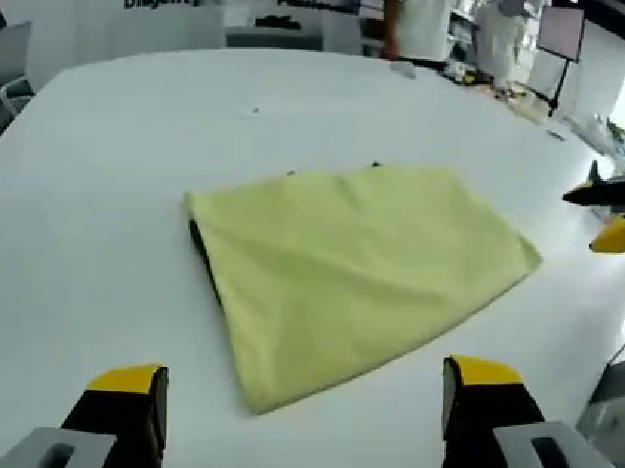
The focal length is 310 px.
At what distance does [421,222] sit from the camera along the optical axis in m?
0.325

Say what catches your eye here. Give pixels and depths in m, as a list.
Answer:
- yellow garment (359, 258): 0.272 m
- template (202, 252): 0.239 m
- white table (74, 240): 0.224 m

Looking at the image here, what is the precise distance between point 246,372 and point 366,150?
0.352 m

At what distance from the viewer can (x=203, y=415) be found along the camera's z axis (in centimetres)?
15.6

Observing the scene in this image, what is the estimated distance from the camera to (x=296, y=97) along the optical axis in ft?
1.865

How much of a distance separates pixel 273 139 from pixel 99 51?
2.416 m

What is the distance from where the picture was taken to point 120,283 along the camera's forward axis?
8.18 inches

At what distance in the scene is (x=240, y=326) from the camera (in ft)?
0.670

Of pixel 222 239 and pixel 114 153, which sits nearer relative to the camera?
pixel 222 239

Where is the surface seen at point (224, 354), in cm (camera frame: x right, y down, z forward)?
(-5.6, 7.9, 18.9)

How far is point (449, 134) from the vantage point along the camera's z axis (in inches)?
22.92

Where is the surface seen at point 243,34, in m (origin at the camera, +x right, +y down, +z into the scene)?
(-0.439, -1.333, 1.763)

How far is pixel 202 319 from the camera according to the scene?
20.4cm

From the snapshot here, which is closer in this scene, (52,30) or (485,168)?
(485,168)

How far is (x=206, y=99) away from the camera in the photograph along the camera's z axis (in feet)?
1.632

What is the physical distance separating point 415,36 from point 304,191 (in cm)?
147.8

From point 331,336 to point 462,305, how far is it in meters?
0.128

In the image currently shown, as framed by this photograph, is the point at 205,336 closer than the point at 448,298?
Yes
